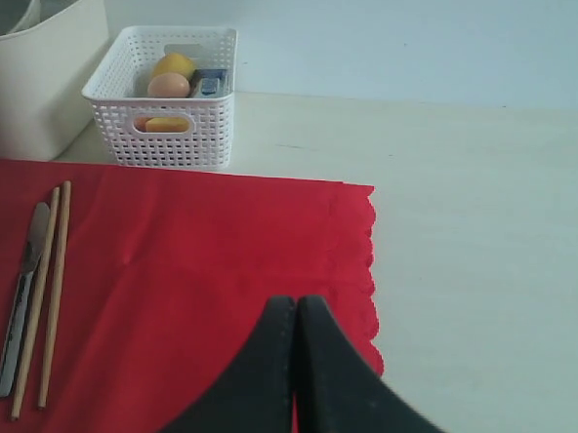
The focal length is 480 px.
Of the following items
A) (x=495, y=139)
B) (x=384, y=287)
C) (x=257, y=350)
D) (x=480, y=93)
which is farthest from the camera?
(x=480, y=93)

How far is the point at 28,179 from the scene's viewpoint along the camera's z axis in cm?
48.5

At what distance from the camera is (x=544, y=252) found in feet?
1.437

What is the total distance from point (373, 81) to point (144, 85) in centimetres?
31.3

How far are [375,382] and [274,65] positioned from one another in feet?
2.042

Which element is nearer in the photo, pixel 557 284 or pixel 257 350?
pixel 257 350

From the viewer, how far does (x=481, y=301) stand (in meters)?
0.392

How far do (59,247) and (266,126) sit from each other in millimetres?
289

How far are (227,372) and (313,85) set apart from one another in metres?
0.623

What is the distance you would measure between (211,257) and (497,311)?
0.237 metres

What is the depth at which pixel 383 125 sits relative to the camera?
612mm

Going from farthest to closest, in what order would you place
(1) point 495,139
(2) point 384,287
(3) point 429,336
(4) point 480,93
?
(4) point 480,93 → (1) point 495,139 → (2) point 384,287 → (3) point 429,336

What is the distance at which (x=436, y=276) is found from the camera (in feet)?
1.350

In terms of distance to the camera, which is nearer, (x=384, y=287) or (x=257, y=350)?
(x=257, y=350)

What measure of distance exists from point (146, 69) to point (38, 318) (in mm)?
397

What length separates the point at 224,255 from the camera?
1.374ft

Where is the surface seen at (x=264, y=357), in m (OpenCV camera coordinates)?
(-0.004, 0.025, 0.087)

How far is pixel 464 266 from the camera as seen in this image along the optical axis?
0.421 meters

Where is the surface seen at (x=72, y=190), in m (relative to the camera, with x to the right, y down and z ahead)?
(-0.212, -0.026, 0.476)

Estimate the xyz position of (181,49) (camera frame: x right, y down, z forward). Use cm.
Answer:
(-14.4, -22.5, 64.0)

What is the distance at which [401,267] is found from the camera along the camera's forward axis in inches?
16.47

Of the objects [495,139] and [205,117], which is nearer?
[205,117]

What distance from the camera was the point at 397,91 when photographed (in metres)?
0.659
